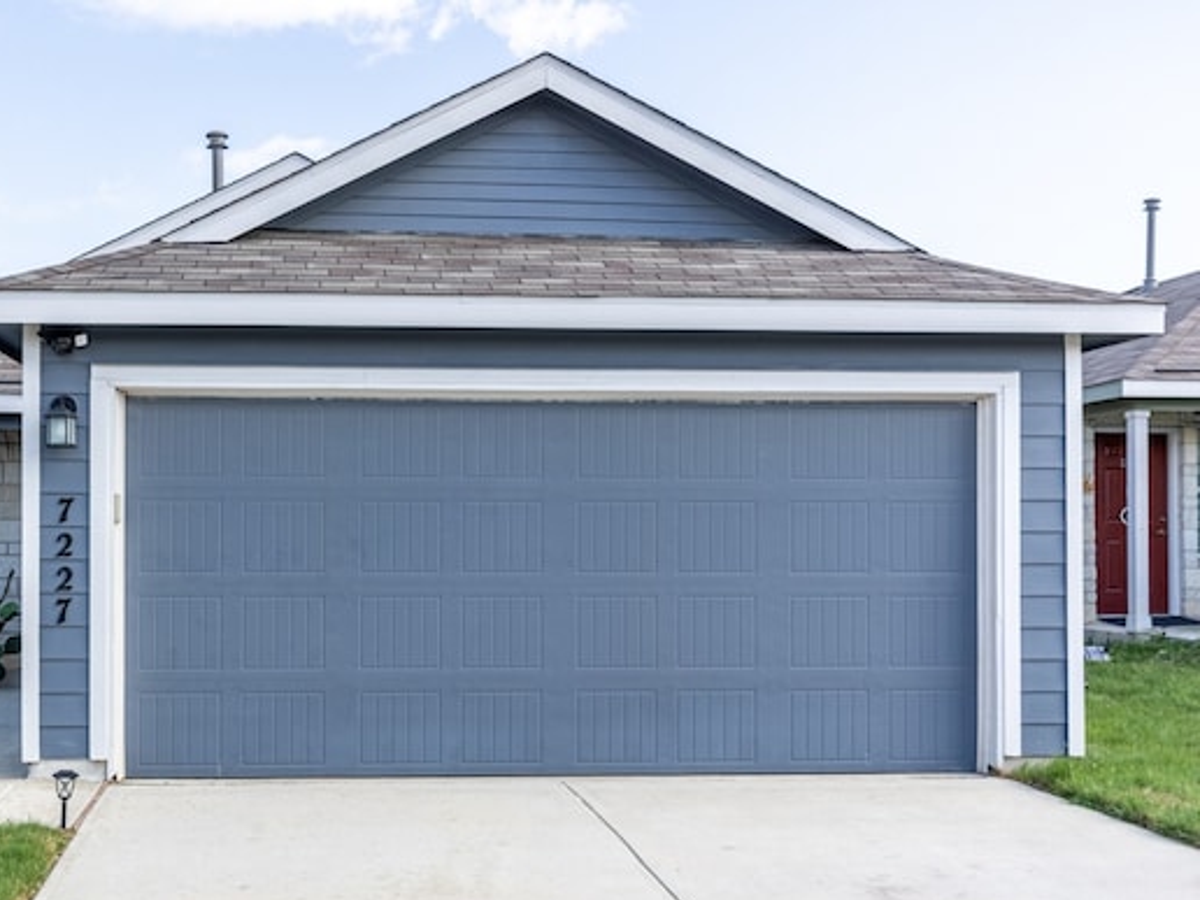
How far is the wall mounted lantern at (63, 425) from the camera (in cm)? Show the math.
Edges: (60, 395), (60, 449)
Physical size ~ 28.7 cm
Apparent size = 449 - 395 = 54 px
Focal length ~ 1120 px
Depth = focal length * physical size / apparent size = 1120 * 28.7 / 54 = 595.3 cm
